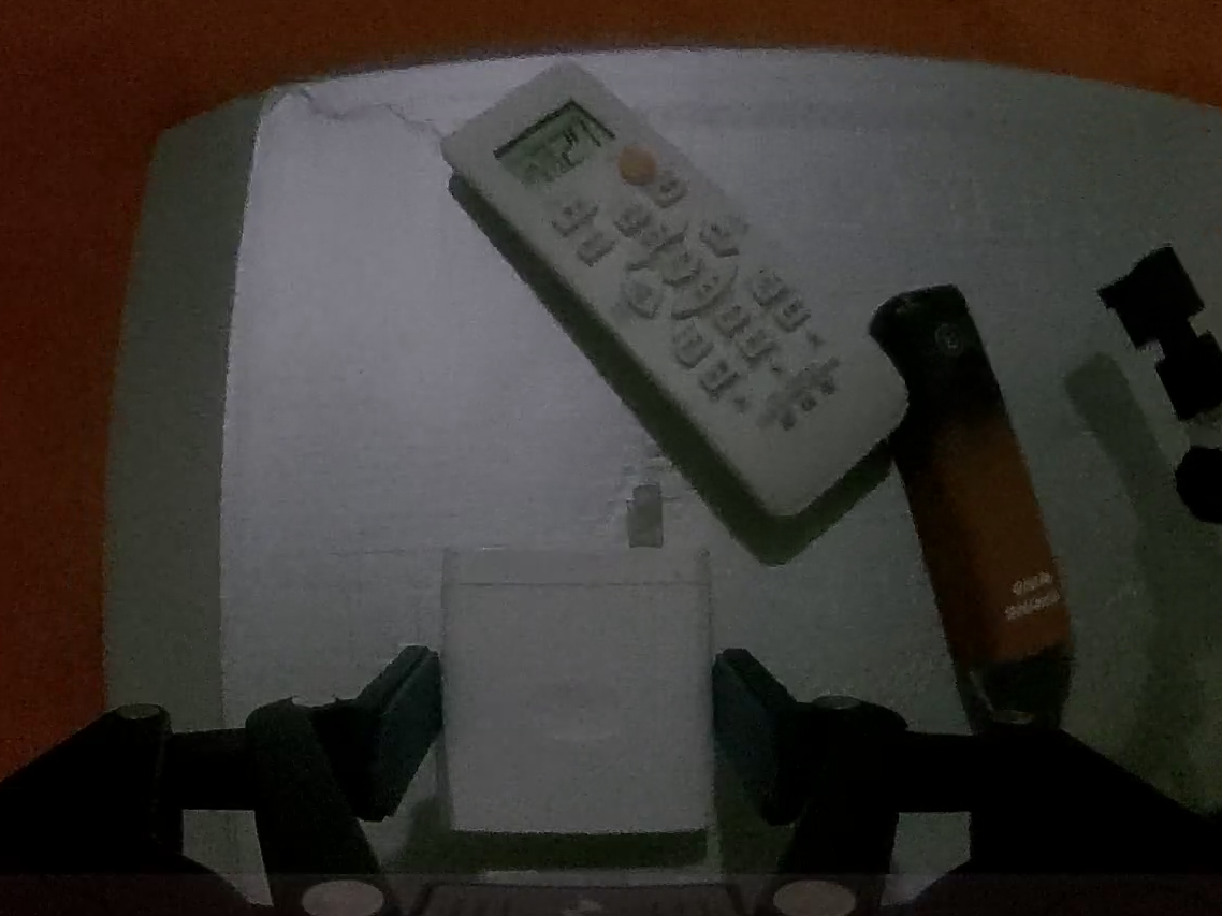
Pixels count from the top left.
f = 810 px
Input: To set a sponge in the same half of the image as the part of the white tray at pixel (331,334), should the robot put it in the left or right half?
Output: left
Input: Ranking the objects by how close they appear to the image's bottom edge, closest first, does the white remote control rank above the white charger block at pixel (578,688)?
Output: no
